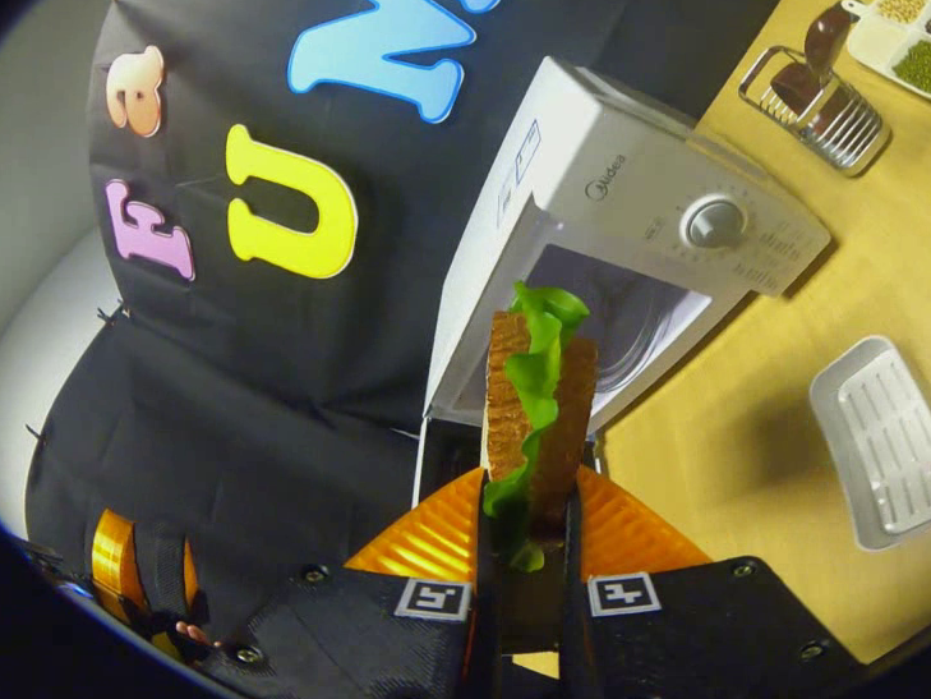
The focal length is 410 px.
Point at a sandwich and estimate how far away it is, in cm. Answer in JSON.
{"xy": [519, 423], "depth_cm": 12.1}
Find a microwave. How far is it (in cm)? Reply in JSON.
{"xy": [632, 215], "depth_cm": 25.1}
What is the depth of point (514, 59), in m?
0.47
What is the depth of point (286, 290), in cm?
75.6
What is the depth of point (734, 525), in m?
0.28
